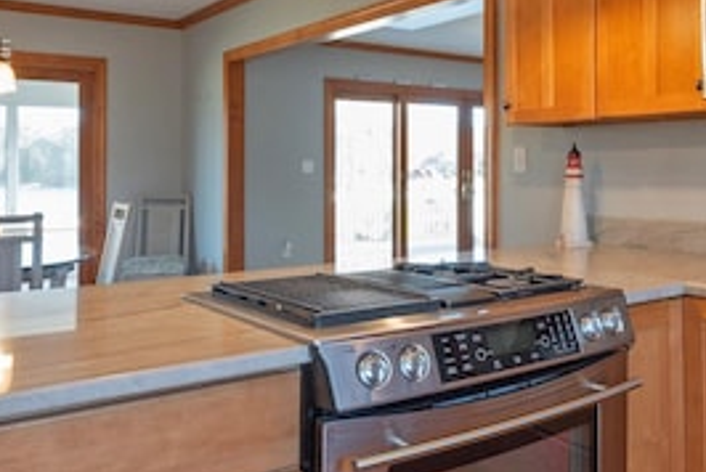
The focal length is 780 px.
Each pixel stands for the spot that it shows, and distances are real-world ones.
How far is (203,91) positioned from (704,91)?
15.2 ft

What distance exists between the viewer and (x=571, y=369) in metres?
1.58

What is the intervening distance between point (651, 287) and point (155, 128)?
520cm

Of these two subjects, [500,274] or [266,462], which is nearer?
[266,462]

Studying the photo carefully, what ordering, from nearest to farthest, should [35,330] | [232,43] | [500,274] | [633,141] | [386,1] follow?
[35,330] < [500,274] < [633,141] < [386,1] < [232,43]

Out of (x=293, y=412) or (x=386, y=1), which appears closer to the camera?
(x=293, y=412)

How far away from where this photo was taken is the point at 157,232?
623cm

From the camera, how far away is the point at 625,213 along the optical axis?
268 centimetres

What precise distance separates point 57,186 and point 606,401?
17.4 ft

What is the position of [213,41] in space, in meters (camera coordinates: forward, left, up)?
(5.86, 1.00, 1.46)

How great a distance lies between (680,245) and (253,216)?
4130 millimetres

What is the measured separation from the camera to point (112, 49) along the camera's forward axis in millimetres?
6175

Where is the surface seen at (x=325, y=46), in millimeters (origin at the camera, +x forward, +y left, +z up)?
(6479, 207, 1596)

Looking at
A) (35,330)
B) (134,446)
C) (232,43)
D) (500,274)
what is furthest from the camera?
(232,43)

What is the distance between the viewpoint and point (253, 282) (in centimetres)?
194

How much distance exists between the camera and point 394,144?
7.12m

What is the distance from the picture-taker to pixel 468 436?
1.40 metres

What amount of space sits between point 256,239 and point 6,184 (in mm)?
1768

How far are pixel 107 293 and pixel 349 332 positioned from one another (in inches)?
30.9

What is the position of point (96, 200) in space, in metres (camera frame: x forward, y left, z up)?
(6.24, 1.87, 0.30)

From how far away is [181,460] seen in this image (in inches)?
48.7

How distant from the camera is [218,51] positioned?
5753 millimetres

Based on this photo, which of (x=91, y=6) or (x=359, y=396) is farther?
(x=91, y=6)
